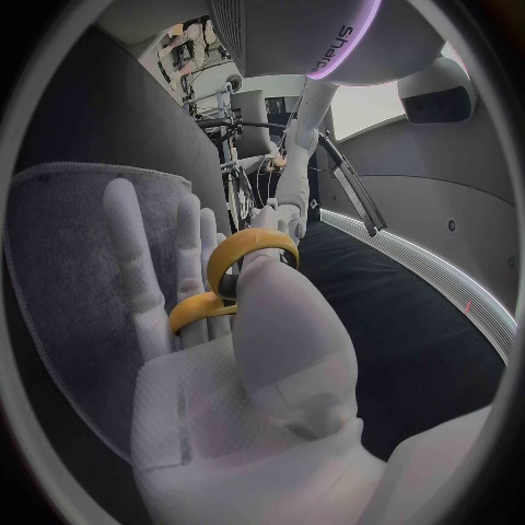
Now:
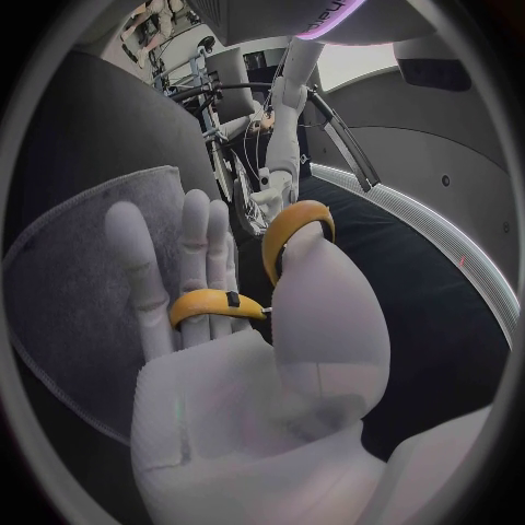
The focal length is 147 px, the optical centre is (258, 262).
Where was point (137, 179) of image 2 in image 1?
[150, 177]
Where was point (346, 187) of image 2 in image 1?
[353, 234]
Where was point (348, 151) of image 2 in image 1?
[356, 196]
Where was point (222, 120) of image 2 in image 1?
[240, 156]
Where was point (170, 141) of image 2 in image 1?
[187, 157]
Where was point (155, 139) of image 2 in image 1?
[174, 150]
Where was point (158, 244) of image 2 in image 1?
[158, 241]
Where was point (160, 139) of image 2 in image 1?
[178, 151]
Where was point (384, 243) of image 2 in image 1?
[389, 291]
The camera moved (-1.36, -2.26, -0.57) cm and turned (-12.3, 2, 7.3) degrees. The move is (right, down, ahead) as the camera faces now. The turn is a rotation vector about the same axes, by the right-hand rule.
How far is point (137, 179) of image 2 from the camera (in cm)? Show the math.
Same point in image 1: (150, 177)
Lens distortion: too large to triangulate
Depth ≈ 14.0 cm
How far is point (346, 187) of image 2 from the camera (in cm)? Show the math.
Same point in image 1: (353, 234)
Lens distortion: too large to triangulate
Depth ≈ 183.4 cm
